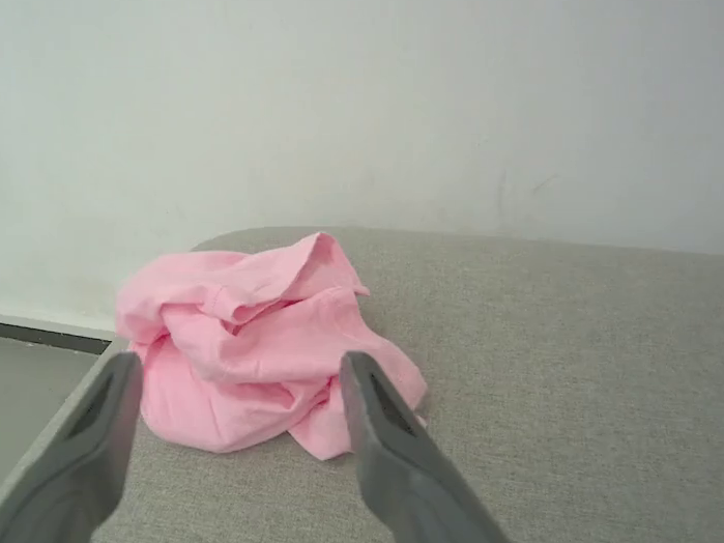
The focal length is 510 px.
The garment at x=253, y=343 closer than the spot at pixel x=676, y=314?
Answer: Yes.
